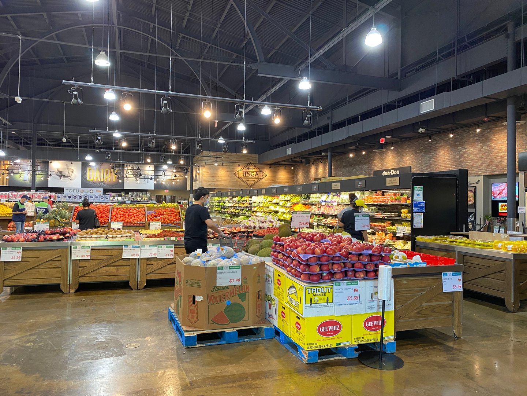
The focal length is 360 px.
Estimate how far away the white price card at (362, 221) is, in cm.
561.7
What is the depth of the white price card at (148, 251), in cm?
622.7
